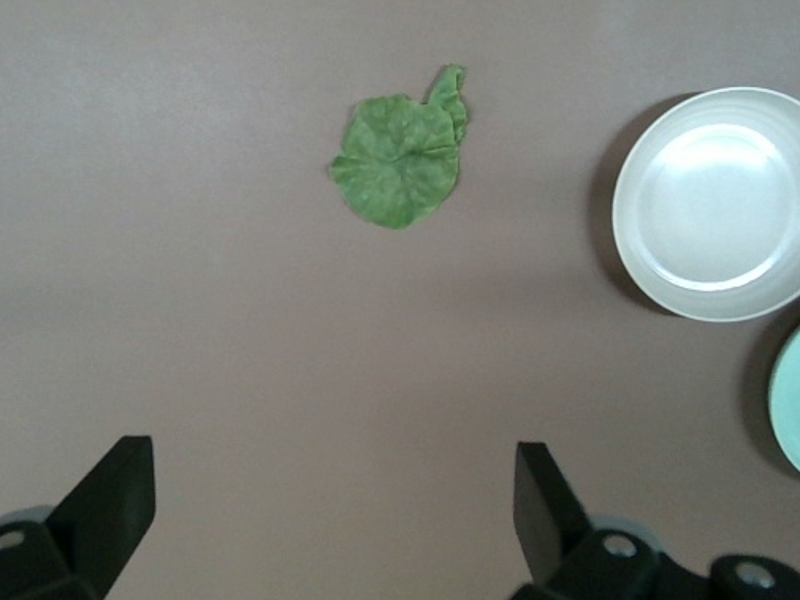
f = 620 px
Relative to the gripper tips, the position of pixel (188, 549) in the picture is lower.
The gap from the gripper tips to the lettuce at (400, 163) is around 15.2 inches.
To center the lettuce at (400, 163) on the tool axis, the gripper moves 1.3 inches right and 3.7 inches up.
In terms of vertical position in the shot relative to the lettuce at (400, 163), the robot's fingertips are further down.
